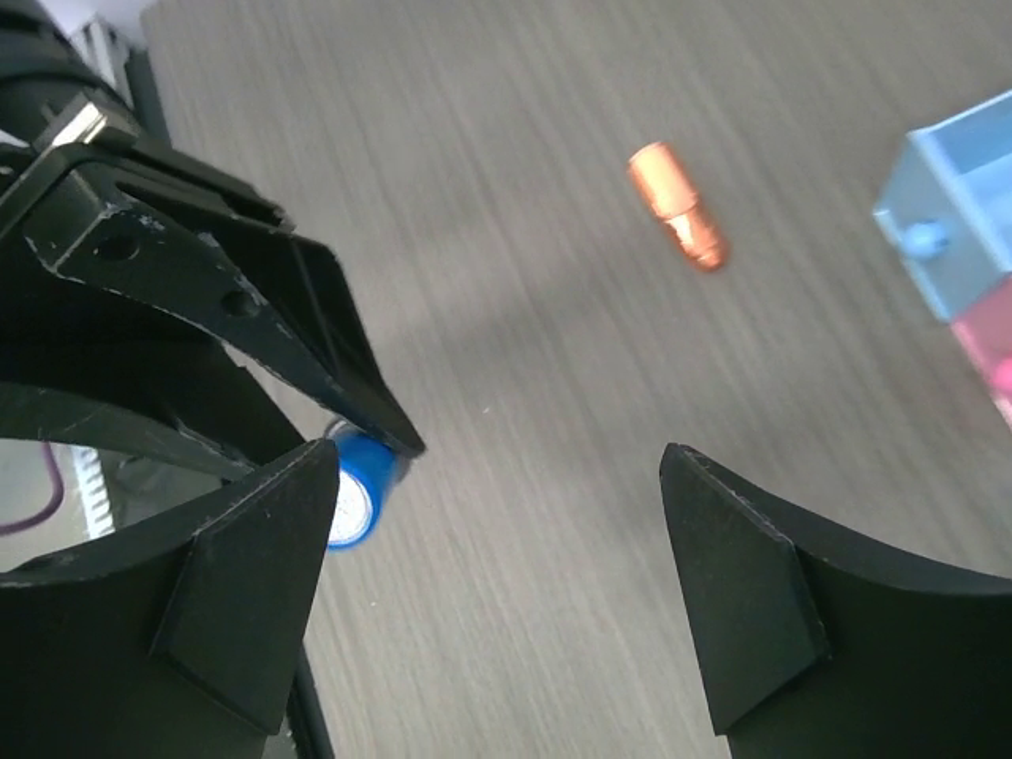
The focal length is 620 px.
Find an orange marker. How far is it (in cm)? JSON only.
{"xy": [658, 174], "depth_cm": 36.5}
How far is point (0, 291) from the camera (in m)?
0.135
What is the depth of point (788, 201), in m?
0.353
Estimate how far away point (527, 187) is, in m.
0.405
